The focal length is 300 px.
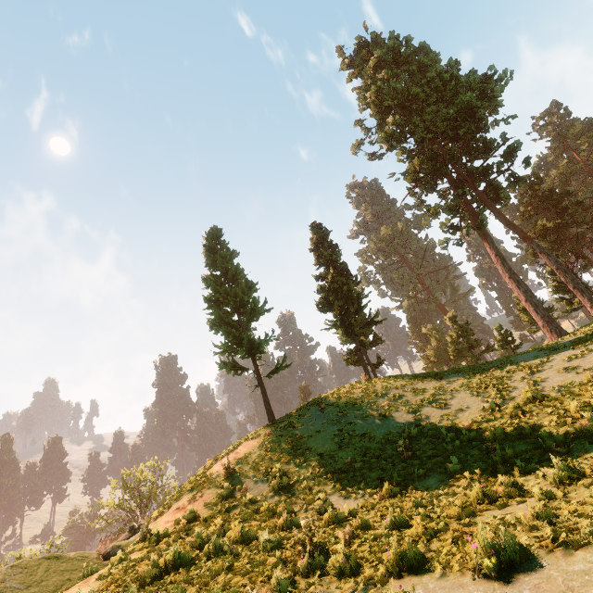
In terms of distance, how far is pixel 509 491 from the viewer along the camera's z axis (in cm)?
648

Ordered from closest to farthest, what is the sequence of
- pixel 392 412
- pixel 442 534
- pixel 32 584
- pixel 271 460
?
pixel 442 534, pixel 32 584, pixel 271 460, pixel 392 412

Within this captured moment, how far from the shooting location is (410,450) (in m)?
11.5

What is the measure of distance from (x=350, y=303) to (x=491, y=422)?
53.4ft

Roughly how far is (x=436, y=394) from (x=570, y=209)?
3781 centimetres

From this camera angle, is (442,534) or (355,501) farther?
(355,501)

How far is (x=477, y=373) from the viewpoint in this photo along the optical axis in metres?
16.5

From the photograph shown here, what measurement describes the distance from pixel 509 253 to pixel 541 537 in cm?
8909

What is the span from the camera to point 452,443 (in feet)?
35.3

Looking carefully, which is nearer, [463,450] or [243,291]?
[463,450]

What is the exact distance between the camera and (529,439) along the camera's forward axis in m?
8.98

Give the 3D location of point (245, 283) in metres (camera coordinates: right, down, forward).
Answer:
(-3.90, -0.95, 22.50)

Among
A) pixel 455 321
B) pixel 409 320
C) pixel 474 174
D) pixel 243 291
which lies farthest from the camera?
pixel 409 320

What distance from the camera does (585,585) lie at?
10.6ft

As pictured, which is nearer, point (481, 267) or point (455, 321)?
point (455, 321)

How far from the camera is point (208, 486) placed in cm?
1310

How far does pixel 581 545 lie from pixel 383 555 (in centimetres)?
292

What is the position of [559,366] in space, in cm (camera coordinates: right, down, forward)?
(1144, 305, 1291)

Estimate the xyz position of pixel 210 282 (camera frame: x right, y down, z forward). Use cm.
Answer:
(-659, -110, 2281)

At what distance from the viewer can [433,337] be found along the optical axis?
166 ft

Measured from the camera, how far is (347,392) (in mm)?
18969

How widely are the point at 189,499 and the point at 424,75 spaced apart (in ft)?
138

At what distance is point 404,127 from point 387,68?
7.82 meters
